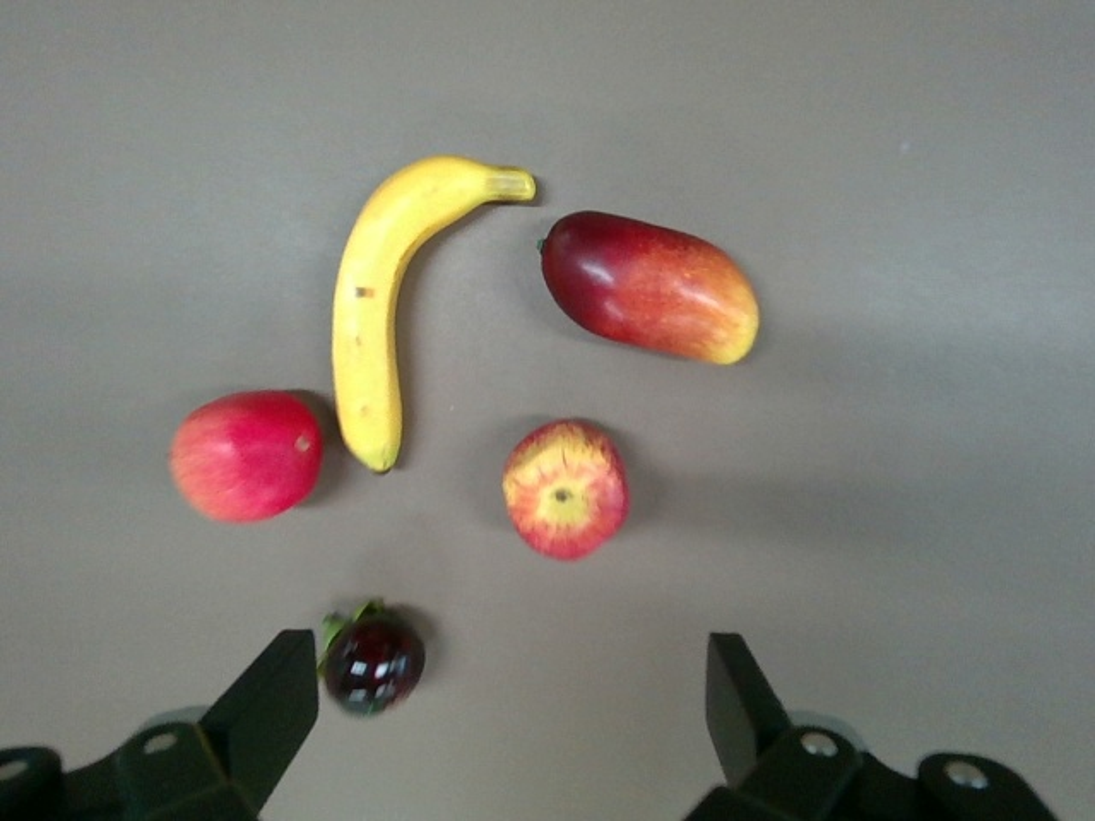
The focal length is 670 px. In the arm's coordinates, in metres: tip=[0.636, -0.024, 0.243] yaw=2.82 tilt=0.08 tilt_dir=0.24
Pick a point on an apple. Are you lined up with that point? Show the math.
Apple: pixel (565, 479)
Spot straight below the gripper: (558, 492)
Gap right in the image ≈ 0.003 m
Gap up in the image ≈ 0.006 m
Image right, in the arm's axes = (cos(yaw), sin(yaw)) = (cos(2.82), sin(2.82)) = (-0.949, 0.316)
Image up, in the arm's axes = (-sin(yaw), cos(yaw)) = (-0.316, -0.949)
Move = gap right * image right + gap up * image up = 0.003 * (-0.949, 0.316) + 0.006 * (-0.316, -0.949) = (-0.005, -0.005) m
New position = tip + move = (0.636, -0.024) + (-0.005, -0.005) = (0.631, -0.029) m
Distance to move = sqrt((-0.005)^2 + (-0.005)^2) = 0.007 m
Lined up (within 0.02 m)? 0.007 < 0.02, so yes
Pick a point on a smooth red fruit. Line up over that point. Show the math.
Smooth red fruit: pixel (640, 283)
Spot straight below the gripper: (558, 492)
Gap right in the image ≈ 0.042 m
Gap up in the image ≈ 0.105 m
Image right, in the arm's axes = (cos(yaw), sin(yaw)) = (cos(2.82), sin(2.82)) = (-0.949, 0.316)
Image up, in the arm's axes = (-sin(yaw), cos(yaw)) = (-0.316, -0.949)
Move = gap right * image right + gap up * image up = 0.042 * (-0.949, 0.316) + 0.105 * (-0.316, -0.949) = (-0.073, -0.086) m
New position = tip + move = (0.636, -0.024) + (-0.073, -0.086) = (0.563, -0.110) m
Distance to move = sqrt((-0.073)^2 + (-0.086)^2) = 0.113 m
Lined up before moving (within 0.02 m)? 0.113 >= 0.02, so no
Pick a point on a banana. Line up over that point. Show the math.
Banana: pixel (428, 195)
Spot straight below the gripper: (558, 492)
Gap right in the image ≈ -0.069 m
Gap up in the image ≈ 0.155 m
Image right, in the arm's axes = (cos(yaw), sin(yaw)) = (cos(2.82), sin(2.82)) = (-0.949, 0.316)
Image up, in the arm's axes = (-sin(yaw), cos(yaw)) = (-0.316, -0.949)
Move = gap right * image right + gap up * image up = -0.069 * (-0.949, 0.316) + 0.155 * (-0.316, -0.949) = (0.017, -0.169) m
New position = tip + move = (0.636, -0.024) + (0.017, -0.169) = (0.653, -0.193) m
Distance to move = sqrt(0.017^2 + (-0.169)^2) = 0.170 m
Lined up before moving (within 0.02 m)? 0.170 >= 0.02, so no
